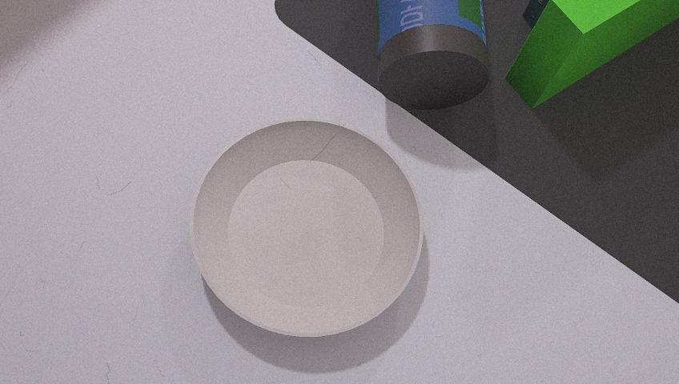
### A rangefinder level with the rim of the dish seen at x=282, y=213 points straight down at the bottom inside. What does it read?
14 mm

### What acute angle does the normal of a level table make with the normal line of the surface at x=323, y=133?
45°

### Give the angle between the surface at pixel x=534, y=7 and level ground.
90°

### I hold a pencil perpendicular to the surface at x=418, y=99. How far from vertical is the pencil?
90°

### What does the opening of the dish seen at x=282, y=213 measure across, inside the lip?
108 mm

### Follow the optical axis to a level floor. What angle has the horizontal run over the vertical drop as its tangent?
24°

